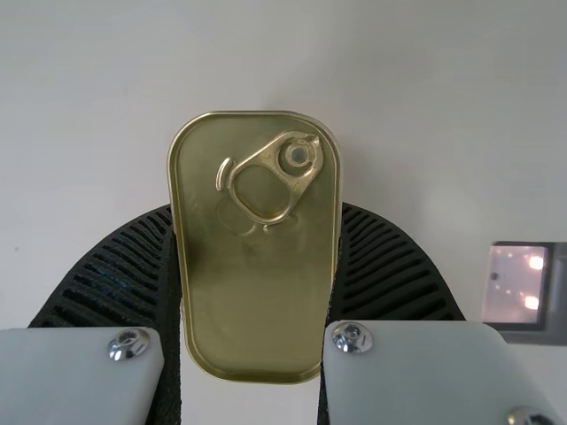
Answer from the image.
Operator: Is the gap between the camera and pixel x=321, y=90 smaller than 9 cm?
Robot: No
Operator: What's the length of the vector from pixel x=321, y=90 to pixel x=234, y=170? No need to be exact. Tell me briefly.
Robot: Around 11 cm, point to point.
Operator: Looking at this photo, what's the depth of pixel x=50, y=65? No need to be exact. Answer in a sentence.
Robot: It's roughly 19 cm from the lens.
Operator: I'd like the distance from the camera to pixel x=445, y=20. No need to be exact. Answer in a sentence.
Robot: I'd estimate 18 cm.
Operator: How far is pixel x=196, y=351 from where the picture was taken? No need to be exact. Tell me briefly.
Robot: Close to 11 cm.
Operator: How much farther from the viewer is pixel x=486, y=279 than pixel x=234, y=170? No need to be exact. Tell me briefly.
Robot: 10 cm farther.
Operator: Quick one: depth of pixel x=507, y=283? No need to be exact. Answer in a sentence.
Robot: Pixel x=507, y=283 sits about 20 cm away.
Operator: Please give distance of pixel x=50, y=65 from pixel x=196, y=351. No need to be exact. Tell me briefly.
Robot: roughly 18 cm
